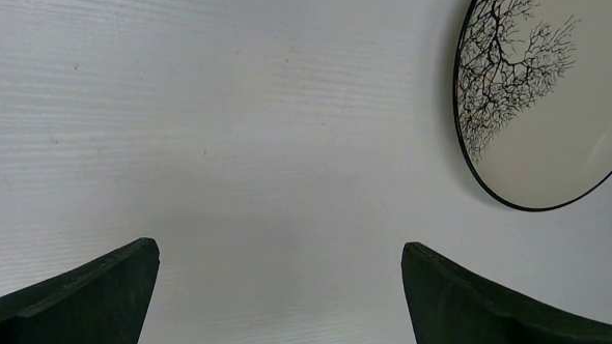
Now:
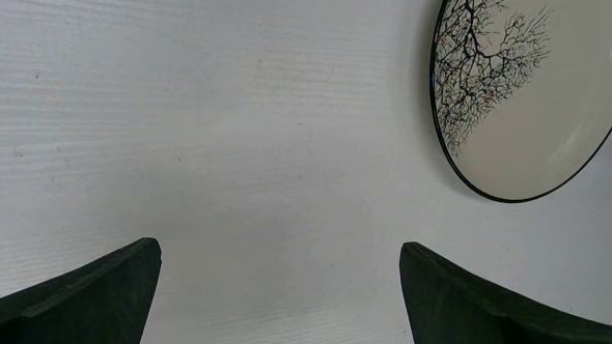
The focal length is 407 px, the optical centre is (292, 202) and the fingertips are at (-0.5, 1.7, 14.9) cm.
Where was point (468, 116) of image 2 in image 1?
[490, 123]
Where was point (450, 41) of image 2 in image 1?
[475, 48]
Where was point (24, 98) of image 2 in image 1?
[62, 88]
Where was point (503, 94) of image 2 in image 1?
[526, 103]
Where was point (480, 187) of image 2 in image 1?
[501, 194]
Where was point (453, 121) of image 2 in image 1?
[475, 127]
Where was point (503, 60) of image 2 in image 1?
[527, 69]
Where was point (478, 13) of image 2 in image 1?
[504, 21]
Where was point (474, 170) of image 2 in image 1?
[495, 177]
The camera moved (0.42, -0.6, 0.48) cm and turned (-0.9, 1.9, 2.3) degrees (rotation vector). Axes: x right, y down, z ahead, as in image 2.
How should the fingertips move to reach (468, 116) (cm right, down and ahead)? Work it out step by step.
In image 1: (490, 123)
Lens distortion: small
With the camera's turn undone = (490, 123) rotated by (0.9, -1.9, -2.3) degrees = (471, 110)
Disparity in y = 110 - 116 = -6 px, too small to triangulate
Depth ≈ 29.4 cm
Right of the camera ≈ 12.9 cm
Down from the camera ≈ -6.3 cm
From the fingertips = (right, down, depth) - fingertips = (12.9, -6.3, 29.4) - (-0.5, 1.7, 14.9) = (13.4, -8.0, 14.5) cm
Between the fingers? no
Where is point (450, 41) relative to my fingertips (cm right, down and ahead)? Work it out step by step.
In image 1: (475, 48)
Lens distortion: small
With the camera's turn undone = (475, 48) rotated by (0.9, -1.9, -2.3) degrees = (454, 36)
Disparity in y = 36 - 41 = -5 px, too small to triangulate
Depth ≈ 26.6 cm
Right of the camera ≈ 10.5 cm
Down from the camera ≈ -10.6 cm
From the fingertips = (right, down, depth) - fingertips = (10.5, -10.6, 26.6) - (-0.5, 1.7, 14.9) = (11.0, -12.3, 11.7) cm
Between the fingers? no
